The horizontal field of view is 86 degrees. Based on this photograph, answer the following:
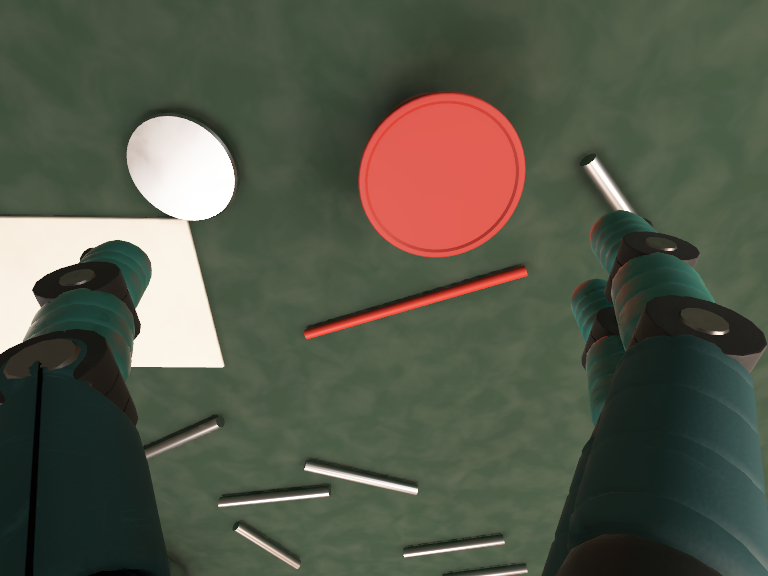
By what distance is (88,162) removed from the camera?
391 mm

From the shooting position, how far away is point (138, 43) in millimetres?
341

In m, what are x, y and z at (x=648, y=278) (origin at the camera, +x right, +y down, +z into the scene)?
(0.055, -0.002, 0.086)

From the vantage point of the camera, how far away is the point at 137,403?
0.56 metres

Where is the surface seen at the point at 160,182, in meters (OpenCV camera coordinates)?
(-0.209, -0.099, 0.387)

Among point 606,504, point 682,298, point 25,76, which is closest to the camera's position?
point 606,504

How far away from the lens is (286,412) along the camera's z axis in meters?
0.57

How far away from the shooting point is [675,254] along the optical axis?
0.09m

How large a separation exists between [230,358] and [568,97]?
0.46 m

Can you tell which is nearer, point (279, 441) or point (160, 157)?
point (160, 157)

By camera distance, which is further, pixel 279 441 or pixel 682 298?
pixel 279 441

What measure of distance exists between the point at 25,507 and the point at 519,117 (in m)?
0.40

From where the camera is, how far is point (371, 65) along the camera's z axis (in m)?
0.35

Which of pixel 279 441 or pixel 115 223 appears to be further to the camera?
pixel 279 441

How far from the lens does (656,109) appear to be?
36.9 centimetres

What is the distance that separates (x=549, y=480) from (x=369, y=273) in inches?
18.42

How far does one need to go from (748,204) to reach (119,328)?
54.2cm

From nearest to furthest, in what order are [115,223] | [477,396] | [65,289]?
[65,289] < [115,223] < [477,396]

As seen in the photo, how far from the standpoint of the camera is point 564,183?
1.326 ft

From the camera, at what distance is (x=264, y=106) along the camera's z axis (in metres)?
0.37

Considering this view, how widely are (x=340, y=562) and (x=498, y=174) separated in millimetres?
789

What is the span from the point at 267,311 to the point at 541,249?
0.31 metres

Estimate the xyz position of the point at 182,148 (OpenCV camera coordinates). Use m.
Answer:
(-0.180, -0.125, 0.371)
